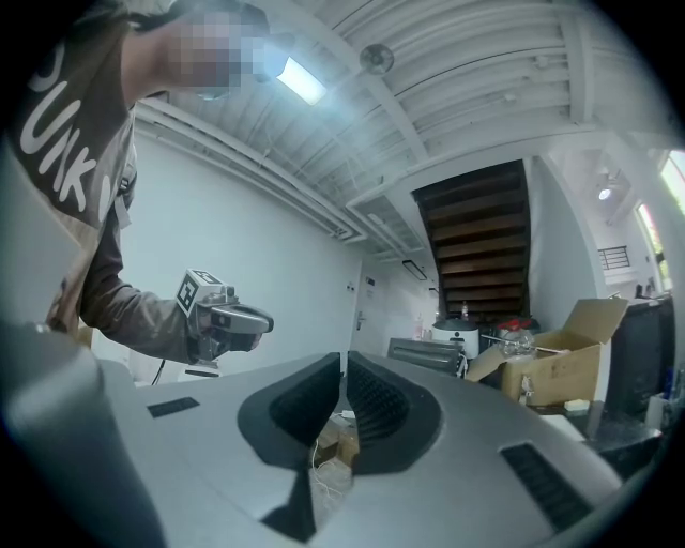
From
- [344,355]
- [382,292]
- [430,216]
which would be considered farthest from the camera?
[382,292]

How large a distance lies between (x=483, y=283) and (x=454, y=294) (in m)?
0.505

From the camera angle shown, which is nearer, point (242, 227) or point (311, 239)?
point (242, 227)

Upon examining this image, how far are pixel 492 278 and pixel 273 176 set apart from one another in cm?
307.5

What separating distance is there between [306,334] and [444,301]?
85.72 inches

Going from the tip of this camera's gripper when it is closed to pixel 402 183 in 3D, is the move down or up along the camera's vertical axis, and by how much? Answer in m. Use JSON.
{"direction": "up", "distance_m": 1.005}

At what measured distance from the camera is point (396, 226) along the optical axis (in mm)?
2616

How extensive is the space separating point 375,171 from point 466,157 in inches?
38.01

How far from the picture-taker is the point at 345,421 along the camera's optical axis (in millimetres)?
1174

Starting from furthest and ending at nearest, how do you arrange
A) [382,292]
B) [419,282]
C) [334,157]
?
[419,282]
[382,292]
[334,157]

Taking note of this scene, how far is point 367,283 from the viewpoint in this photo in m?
3.138

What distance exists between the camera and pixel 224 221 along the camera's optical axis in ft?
4.750

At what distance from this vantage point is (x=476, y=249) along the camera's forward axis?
1.684 m

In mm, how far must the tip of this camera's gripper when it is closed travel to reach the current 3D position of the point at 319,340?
2301

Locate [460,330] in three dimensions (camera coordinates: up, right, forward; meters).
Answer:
(-0.571, 1.200, 1.403)

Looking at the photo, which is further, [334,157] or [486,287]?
[486,287]

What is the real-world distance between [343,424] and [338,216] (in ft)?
7.565

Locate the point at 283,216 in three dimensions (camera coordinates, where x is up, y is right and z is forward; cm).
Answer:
(74.8, -78.0, 196.6)

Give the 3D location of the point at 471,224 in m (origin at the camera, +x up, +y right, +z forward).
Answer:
(0.604, 1.536, 1.608)

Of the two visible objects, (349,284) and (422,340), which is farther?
(349,284)

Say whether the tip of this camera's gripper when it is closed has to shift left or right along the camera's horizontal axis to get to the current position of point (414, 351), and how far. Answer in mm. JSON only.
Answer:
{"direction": "right", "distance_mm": 507}

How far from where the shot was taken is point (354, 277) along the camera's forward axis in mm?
2873

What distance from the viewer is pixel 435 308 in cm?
447.4

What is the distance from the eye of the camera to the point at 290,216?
2045 mm

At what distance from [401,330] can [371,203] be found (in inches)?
128.94

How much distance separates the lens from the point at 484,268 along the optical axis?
1738 millimetres

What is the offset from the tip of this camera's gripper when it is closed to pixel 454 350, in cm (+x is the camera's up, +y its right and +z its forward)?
(-42.6, 70.4, 74.4)
